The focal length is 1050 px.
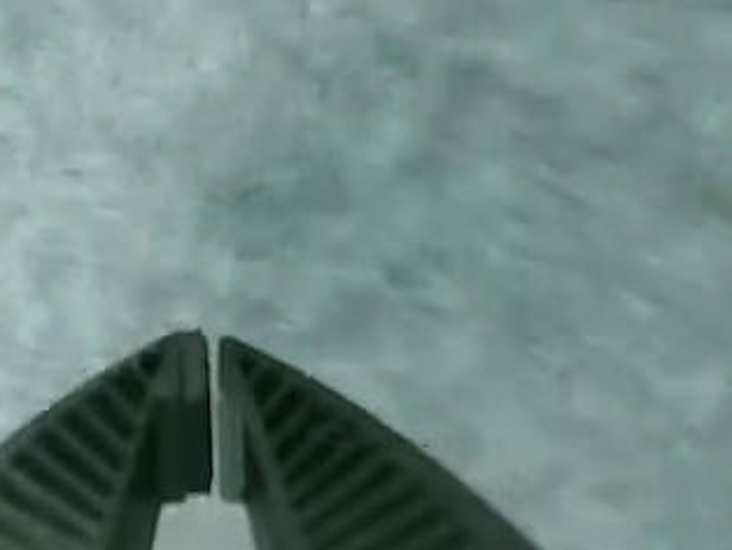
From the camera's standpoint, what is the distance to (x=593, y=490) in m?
0.15

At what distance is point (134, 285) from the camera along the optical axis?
0.439ft

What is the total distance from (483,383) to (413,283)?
1.8cm

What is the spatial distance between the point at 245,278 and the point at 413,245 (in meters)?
0.02

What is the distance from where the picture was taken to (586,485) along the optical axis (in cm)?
15.2

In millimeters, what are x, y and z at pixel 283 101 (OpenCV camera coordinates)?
(-10, -21, 127)

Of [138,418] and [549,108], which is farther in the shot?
[549,108]

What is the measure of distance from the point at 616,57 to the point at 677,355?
4.2 centimetres

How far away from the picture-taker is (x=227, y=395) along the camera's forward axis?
0.12 metres

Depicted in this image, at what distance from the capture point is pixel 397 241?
0.14 metres

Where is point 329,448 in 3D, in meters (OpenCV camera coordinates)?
(-0.004, 0.017, 0.107)

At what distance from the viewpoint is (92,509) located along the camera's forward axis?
9.6 cm

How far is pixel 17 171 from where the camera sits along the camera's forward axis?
0.13m

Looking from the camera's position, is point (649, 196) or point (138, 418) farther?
point (649, 196)

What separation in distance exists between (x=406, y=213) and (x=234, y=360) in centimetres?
3.1

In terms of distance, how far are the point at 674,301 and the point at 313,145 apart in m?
0.05

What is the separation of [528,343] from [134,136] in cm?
5.8

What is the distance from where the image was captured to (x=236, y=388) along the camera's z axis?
0.12m

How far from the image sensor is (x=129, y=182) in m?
0.13

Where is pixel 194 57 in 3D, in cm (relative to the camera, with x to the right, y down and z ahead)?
(-2.1, -2.6, 12.4)
